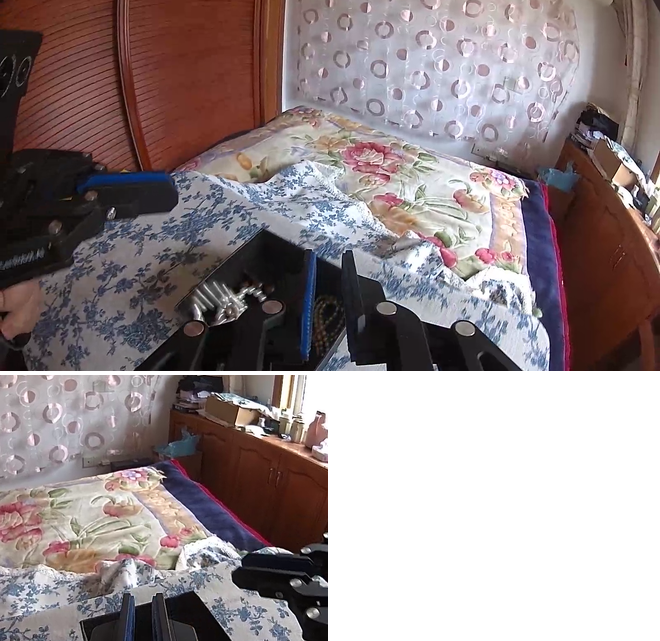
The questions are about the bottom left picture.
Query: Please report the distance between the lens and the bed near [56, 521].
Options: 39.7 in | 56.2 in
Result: 39.7 in
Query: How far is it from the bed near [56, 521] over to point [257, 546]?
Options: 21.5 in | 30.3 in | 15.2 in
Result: 30.3 in
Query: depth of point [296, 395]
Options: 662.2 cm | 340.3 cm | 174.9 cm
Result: 174.9 cm
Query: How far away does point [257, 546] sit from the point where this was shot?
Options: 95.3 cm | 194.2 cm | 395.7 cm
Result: 95.3 cm
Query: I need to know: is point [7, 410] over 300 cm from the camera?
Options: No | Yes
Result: No
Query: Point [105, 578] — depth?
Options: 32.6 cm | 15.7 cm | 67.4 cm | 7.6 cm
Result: 67.4 cm
